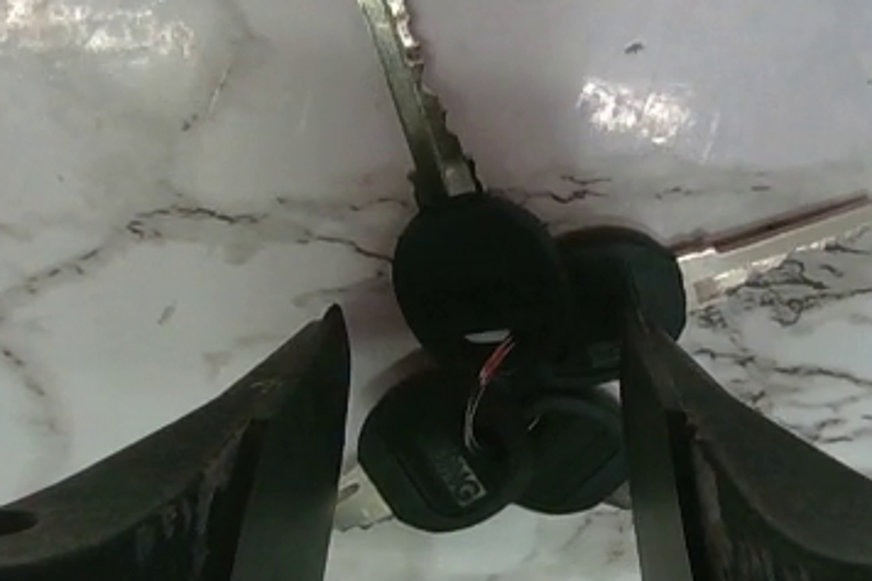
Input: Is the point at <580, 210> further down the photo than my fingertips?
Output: no
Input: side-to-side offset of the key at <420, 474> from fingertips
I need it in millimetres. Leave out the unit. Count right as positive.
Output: -11
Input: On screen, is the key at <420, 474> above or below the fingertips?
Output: below
